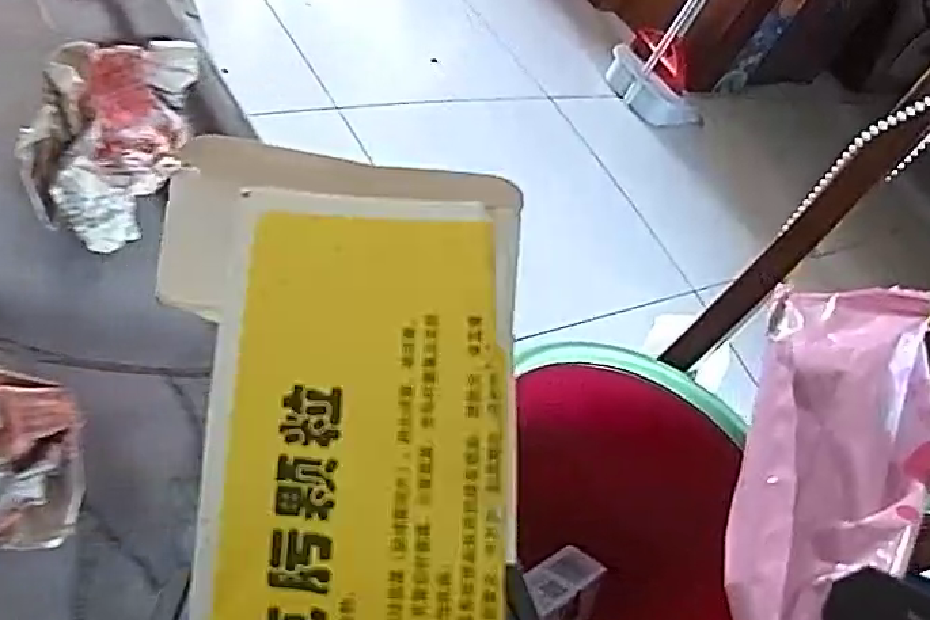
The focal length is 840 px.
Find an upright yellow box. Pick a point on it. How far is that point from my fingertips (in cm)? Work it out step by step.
Where the fingertips would meet: pixel (347, 597), depth ≈ 13.1 cm
Upright yellow box: pixel (356, 586), depth ≈ 10.0 cm
Ahead = object depth - fingertip depth = 10.0 - 13.1 = -3.1 cm
Right of the fingertips ≈ 0.1 cm
Down from the fingertips ≈ -1.0 cm
Straight-line distance = sqrt(ahead^2 + right^2 + down^2) = sqrt((-3.1)^2 + 0.1^2 + (-1.0)^2) = 3.3 cm
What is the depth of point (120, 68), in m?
0.301
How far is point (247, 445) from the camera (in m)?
0.106
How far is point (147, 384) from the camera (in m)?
0.296
